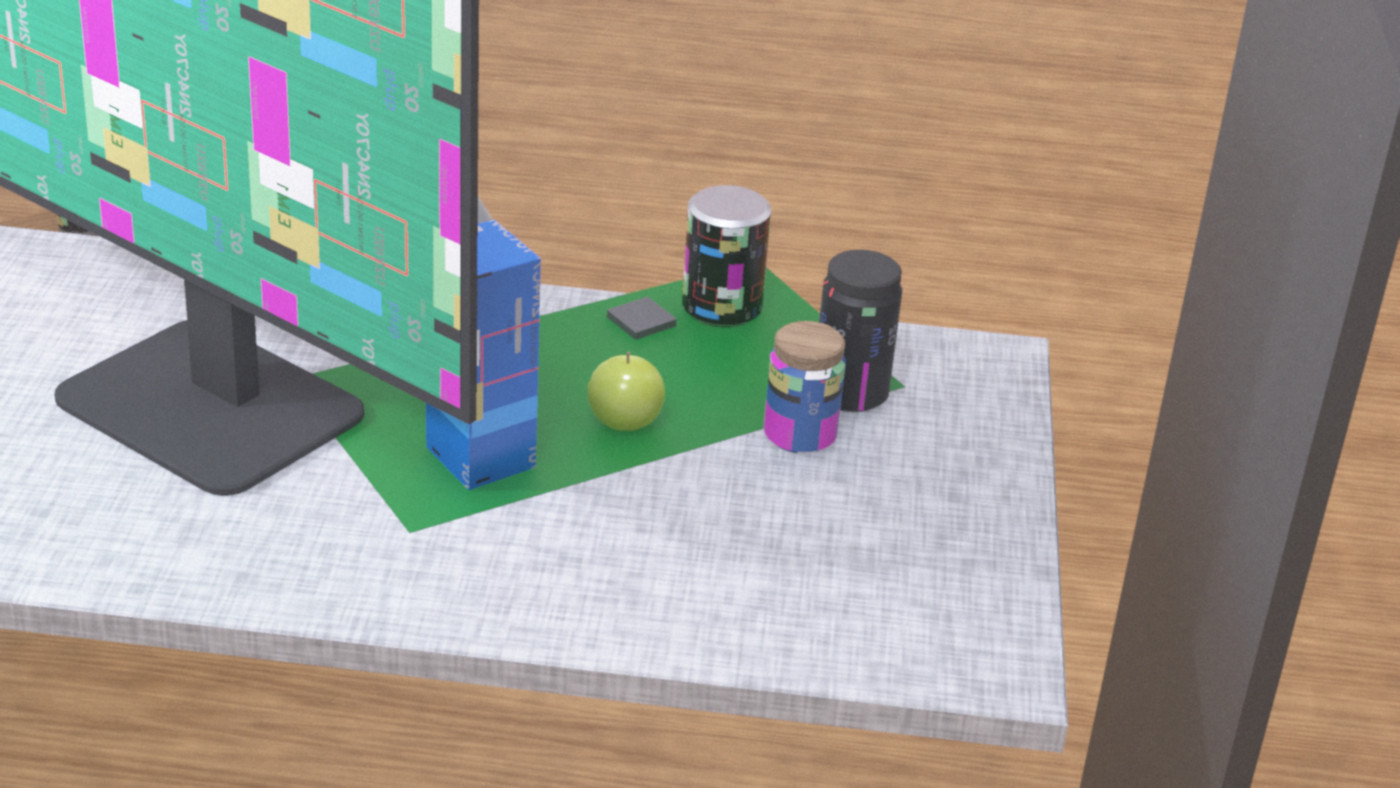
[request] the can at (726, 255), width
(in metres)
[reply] Approximately 0.07 meters
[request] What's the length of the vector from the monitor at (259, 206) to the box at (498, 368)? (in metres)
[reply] Approximately 0.22 meters
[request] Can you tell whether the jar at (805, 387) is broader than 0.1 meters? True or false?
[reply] False
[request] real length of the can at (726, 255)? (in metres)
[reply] Approximately 0.13 meters
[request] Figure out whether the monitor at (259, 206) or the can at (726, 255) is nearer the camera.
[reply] The monitor
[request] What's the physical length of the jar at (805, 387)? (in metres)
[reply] Approximately 0.11 meters
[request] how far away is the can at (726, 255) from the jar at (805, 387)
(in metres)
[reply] Approximately 0.20 meters
